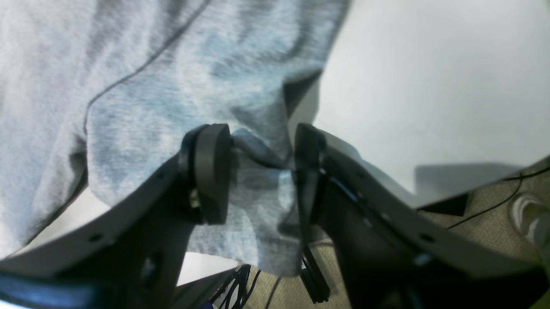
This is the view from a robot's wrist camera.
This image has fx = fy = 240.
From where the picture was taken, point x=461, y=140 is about 9.8 cm away.
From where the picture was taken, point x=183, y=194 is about 8.3 cm away.
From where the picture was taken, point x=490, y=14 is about 8.9 cm away.
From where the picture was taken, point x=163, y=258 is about 7.2 cm away.
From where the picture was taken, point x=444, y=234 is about 5.5 cm away.
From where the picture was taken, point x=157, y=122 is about 12.9 cm away.
